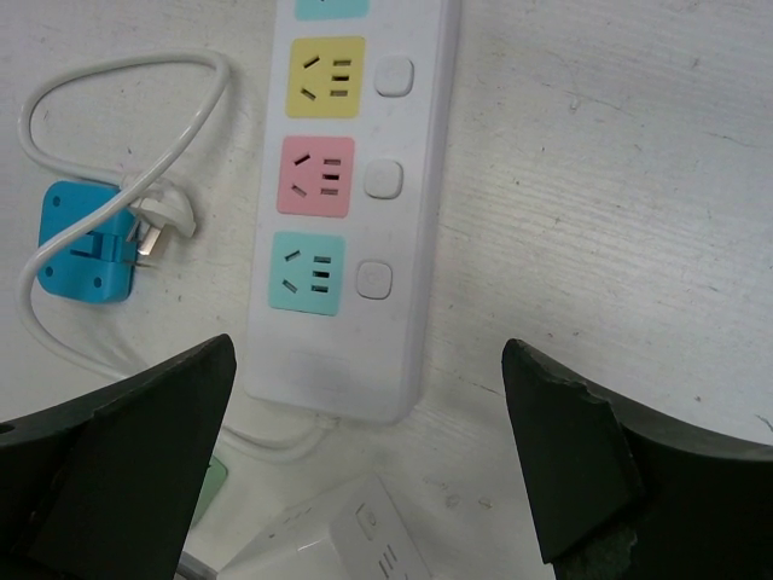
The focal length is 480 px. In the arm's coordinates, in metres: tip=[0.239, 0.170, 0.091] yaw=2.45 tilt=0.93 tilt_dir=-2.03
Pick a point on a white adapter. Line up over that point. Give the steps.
White adapter: at (347, 534)
Where the gripper would land: (405, 338)
Gap right in the image: about -0.019 m
Gap up in the image: about -0.076 m
Image right, in the arm's axes = (cos(yaw), sin(yaw)) = (cos(2.45), sin(2.45)) = (-0.770, 0.638)
Image up, in the arm's axes = (-sin(yaw), cos(yaw)) = (-0.638, -0.770)
Move = gap right * image right + gap up * image up = -0.019 * (-0.770, 0.638) + (-0.076) * (-0.638, -0.770) = (0.063, 0.046) m
Goal = tip + move = (0.239, 0.170) + (0.063, 0.046) = (0.302, 0.216) m
Distance to move = sqrt(0.063^2 + 0.046^2) = 0.078 m
Lined up to begin with (within 0.02 m)? 0.078 >= 0.02, so no
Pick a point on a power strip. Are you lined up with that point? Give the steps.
Power strip: at (360, 67)
Where the gripper would land: (405, 338)
Gap right in the image: about -0.018 m
Gap up in the image: about 0.112 m
Image right, in the arm's axes = (cos(yaw), sin(yaw)) = (cos(2.45), sin(2.45)) = (-0.770, 0.638)
Image up, in the arm's axes = (-sin(yaw), cos(yaw)) = (-0.638, -0.770)
Move = gap right * image right + gap up * image up = -0.018 * (-0.770, 0.638) + 0.112 * (-0.638, -0.770) = (-0.058, -0.098) m
Goal = tip + move = (0.239, 0.170) + (-0.058, -0.098) = (0.181, 0.072) m
Distance to move = sqrt((-0.058)^2 + (-0.098)^2) = 0.114 m
Lined up (within 0.02 m)? 0.114 >= 0.02, so no
